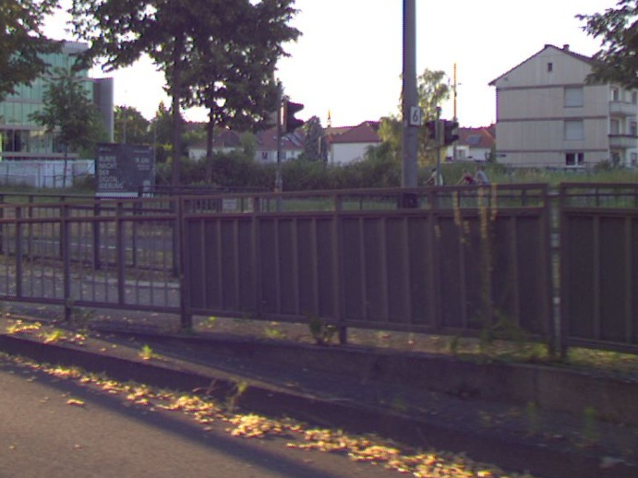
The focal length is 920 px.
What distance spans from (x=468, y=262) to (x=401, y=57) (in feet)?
45.9

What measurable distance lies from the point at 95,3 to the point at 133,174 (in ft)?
69.0

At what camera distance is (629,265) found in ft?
16.2

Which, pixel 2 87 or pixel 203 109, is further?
pixel 203 109

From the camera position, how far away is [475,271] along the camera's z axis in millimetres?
5422

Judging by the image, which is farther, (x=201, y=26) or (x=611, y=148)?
(x=611, y=148)

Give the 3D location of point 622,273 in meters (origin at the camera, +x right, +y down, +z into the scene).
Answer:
(1.55, 0.16, 4.97)

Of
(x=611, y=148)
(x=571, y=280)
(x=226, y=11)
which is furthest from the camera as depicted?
(x=611, y=148)

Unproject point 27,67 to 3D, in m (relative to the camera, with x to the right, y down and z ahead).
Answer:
(-9.49, -5.37, 28.81)

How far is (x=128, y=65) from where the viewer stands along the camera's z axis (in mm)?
23491

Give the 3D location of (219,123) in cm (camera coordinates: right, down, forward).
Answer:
(-424, -476, 3854)

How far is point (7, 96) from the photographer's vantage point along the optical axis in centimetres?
2768

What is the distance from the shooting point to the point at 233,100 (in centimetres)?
3557

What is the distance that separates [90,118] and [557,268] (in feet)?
136

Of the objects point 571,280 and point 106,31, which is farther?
point 106,31

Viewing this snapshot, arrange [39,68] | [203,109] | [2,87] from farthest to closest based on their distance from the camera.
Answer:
1. [203,109]
2. [39,68]
3. [2,87]

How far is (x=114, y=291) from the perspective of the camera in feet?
33.7

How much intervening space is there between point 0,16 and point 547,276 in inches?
985

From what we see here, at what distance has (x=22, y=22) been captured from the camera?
29.4 metres

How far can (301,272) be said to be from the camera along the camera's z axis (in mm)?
6226

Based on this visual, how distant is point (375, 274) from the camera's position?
585 cm

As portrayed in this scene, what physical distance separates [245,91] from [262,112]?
5.09 ft

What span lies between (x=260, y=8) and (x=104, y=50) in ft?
14.6
